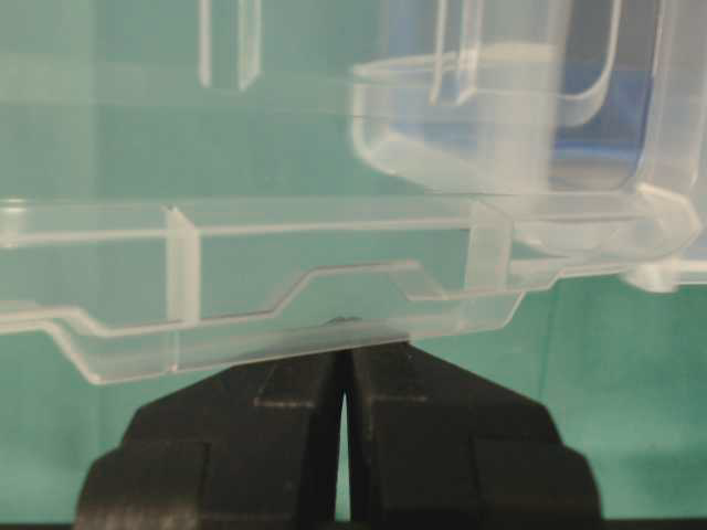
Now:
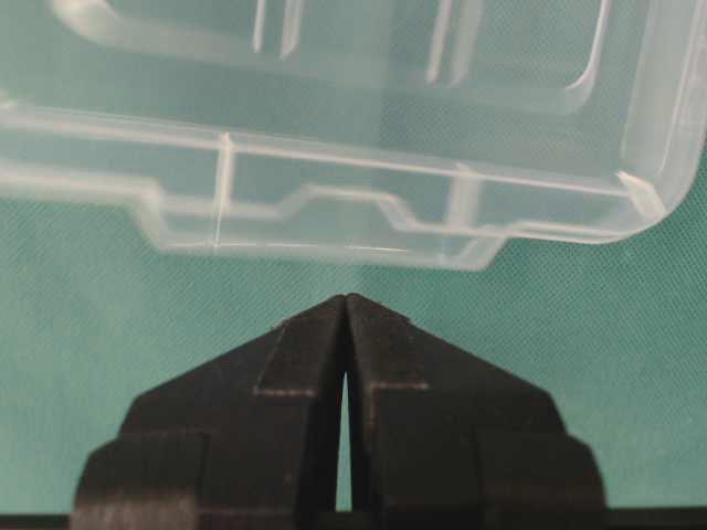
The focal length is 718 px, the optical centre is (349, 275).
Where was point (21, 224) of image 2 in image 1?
out of view
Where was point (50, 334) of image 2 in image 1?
out of view
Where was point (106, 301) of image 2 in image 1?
out of view
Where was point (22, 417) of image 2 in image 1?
out of view
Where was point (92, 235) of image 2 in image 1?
out of view
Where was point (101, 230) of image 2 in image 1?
out of view
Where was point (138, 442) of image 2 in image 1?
on the gripper
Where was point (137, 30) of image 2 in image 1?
out of view
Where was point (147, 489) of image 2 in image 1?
on the gripper
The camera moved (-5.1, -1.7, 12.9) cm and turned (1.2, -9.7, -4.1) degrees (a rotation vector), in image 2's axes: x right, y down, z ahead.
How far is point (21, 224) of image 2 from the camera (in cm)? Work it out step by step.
Match in image 1: out of view, so can't triangulate
Estimated depth: about 20.3 cm
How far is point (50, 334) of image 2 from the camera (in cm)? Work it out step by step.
Match in image 1: out of view, so can't triangulate
Estimated depth: about 21.0 cm
